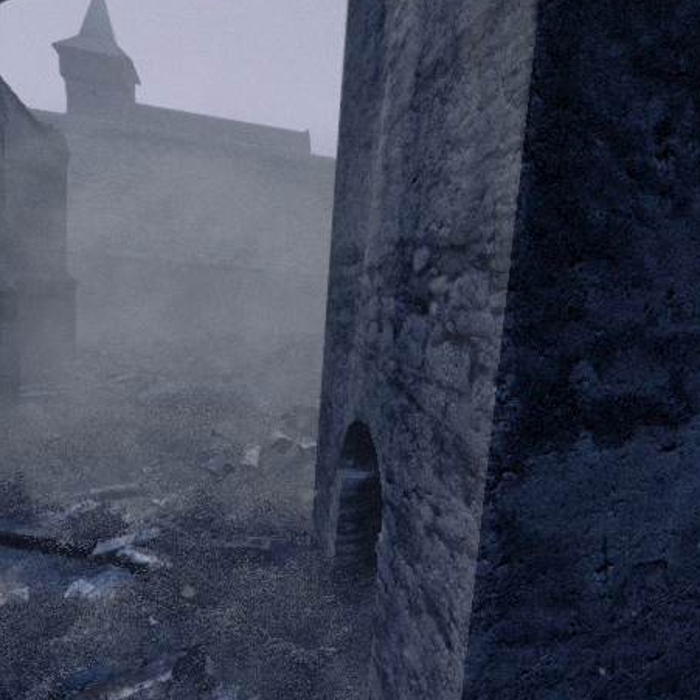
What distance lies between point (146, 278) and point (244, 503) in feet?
54.5

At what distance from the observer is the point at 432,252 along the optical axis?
8.26 ft

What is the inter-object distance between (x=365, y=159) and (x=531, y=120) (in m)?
2.28

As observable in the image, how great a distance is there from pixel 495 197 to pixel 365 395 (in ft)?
6.50

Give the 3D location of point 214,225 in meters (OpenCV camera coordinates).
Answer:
(-5.71, -5.36, 22.18)

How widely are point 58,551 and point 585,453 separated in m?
5.15

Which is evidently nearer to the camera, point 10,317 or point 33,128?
point 10,317

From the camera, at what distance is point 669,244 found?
77.1 inches

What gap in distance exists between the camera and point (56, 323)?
11.2 m

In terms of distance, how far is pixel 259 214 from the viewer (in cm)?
2327

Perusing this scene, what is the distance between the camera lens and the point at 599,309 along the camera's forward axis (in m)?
1.92

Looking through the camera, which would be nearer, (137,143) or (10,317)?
(10,317)

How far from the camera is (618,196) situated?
1.87 m

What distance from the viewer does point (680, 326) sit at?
203 cm

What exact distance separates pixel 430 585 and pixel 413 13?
3.18m

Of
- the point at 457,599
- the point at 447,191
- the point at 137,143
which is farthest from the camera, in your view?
the point at 137,143

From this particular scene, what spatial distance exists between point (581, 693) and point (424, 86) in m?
3.15

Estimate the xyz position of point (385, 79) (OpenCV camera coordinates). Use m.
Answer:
(0.26, -1.85, 3.42)

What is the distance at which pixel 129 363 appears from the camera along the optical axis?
1343cm

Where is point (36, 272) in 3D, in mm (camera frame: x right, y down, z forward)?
(-6370, -1592, 10897)

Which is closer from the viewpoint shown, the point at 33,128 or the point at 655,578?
the point at 655,578

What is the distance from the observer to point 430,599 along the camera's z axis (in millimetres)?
2370

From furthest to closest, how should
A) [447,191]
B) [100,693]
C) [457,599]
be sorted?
[100,693] → [447,191] → [457,599]
